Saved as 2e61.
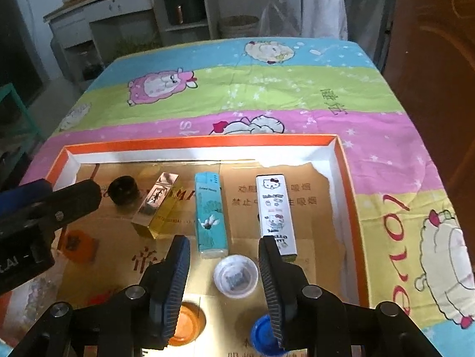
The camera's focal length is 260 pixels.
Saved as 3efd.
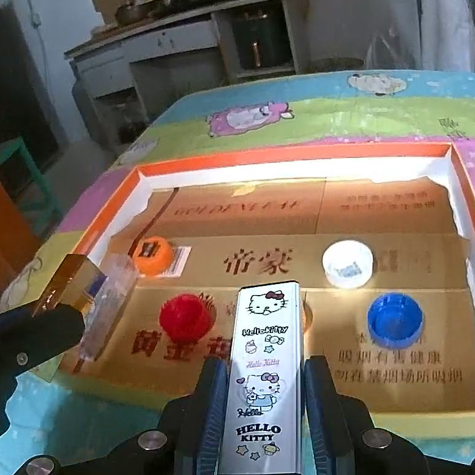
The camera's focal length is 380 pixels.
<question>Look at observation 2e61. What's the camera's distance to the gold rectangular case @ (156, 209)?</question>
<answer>20.3cm</answer>
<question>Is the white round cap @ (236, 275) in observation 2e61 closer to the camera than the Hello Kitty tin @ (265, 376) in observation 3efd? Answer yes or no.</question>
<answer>no</answer>
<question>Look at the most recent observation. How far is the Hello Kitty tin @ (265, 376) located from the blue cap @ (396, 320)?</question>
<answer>10.3cm</answer>
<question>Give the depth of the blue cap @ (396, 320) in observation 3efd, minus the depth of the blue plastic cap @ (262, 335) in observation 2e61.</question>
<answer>5.3cm</answer>
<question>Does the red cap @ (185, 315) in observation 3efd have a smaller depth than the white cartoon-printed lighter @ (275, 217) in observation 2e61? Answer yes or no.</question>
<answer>no</answer>
